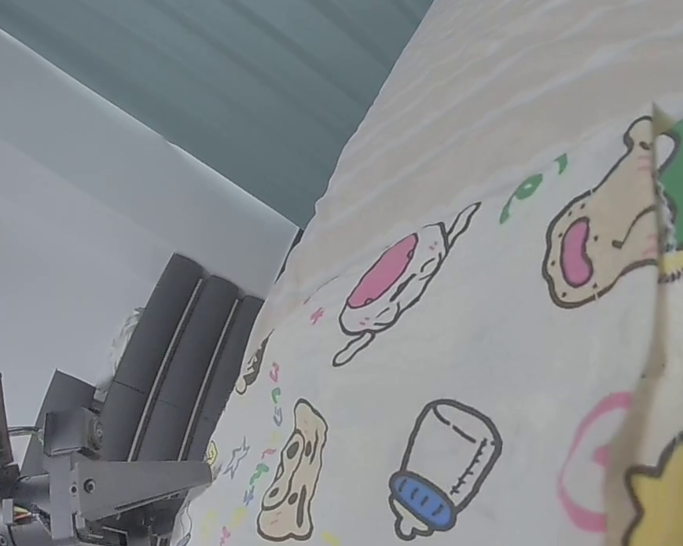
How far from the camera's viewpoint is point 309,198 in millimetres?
2188

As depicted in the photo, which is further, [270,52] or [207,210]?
[207,210]

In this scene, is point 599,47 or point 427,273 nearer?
point 427,273

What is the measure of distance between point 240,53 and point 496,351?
183.5 cm

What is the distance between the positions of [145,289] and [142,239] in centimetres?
21.4

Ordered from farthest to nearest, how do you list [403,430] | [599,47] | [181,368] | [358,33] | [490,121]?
[181,368], [358,33], [490,121], [599,47], [403,430]

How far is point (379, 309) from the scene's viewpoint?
128 mm

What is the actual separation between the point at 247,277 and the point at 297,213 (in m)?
0.457

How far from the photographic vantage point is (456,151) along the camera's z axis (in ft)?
0.913

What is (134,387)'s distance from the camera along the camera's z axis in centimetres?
154.8

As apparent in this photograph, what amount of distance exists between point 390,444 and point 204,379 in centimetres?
174.9

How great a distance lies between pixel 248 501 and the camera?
0.197 meters

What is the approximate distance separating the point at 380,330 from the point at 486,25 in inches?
18.36

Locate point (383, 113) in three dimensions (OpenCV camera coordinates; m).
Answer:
(0.047, -0.217, 0.562)

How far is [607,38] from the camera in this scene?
20.7 cm

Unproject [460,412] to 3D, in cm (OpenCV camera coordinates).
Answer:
(2.8, 3.3, 9.2)

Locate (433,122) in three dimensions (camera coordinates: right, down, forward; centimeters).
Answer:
(7.4, -13.5, 35.9)

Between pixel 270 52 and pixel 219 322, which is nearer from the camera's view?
pixel 270 52

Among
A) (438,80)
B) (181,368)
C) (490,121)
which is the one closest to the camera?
(490,121)

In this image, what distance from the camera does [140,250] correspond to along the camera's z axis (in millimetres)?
1803

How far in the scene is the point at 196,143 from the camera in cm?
198.5

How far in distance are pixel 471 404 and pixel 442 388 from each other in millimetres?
12

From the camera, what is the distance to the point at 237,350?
1.824m
